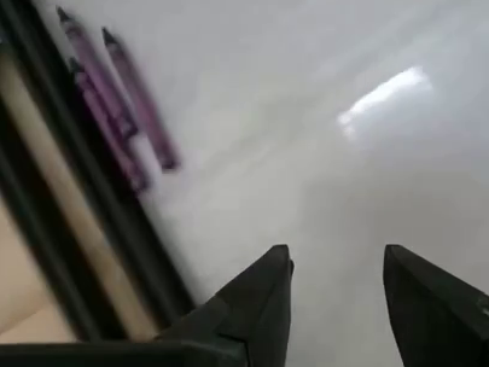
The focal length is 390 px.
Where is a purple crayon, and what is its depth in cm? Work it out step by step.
Position in the image: (145, 110)
Edges: (113, 37), (169, 168)
Apparent span = √((169 - 113)² + (168 - 37)²) = 142 px
Real span ≈ 8.2 cm
Depth = focal length · real span / apparent span = 390 · 8.2 / 142 = 22.5 cm
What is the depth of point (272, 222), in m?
0.21
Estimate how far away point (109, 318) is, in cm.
22.8
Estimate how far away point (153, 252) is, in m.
0.22
